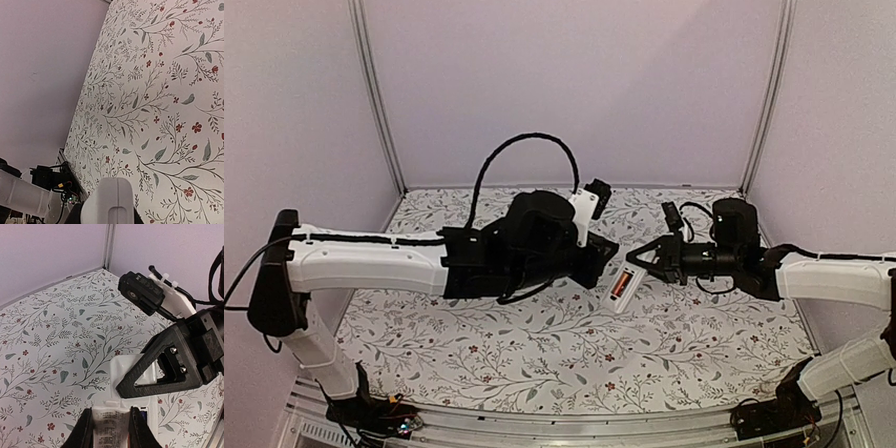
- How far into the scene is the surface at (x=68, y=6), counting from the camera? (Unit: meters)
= 0.704
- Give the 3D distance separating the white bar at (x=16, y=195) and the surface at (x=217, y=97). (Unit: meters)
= 0.265
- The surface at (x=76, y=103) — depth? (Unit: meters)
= 0.805
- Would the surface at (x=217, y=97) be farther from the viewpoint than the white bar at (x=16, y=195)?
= Yes
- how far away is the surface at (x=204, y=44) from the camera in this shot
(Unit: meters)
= 0.274
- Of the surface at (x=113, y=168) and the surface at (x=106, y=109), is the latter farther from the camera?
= Yes
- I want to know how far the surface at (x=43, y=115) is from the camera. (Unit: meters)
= 0.746
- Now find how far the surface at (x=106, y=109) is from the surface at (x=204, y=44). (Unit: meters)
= 0.320
